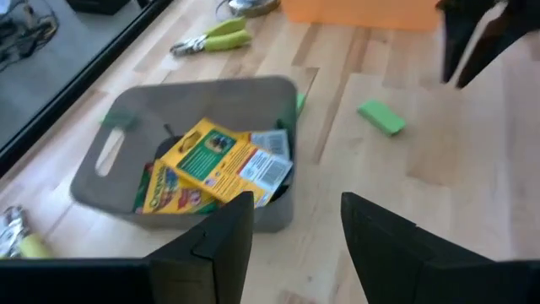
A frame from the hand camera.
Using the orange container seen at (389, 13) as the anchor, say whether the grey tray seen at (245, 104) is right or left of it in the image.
left
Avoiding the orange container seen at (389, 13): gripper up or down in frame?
down
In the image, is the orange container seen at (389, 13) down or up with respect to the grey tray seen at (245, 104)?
up
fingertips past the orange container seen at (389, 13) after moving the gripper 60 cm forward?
yes
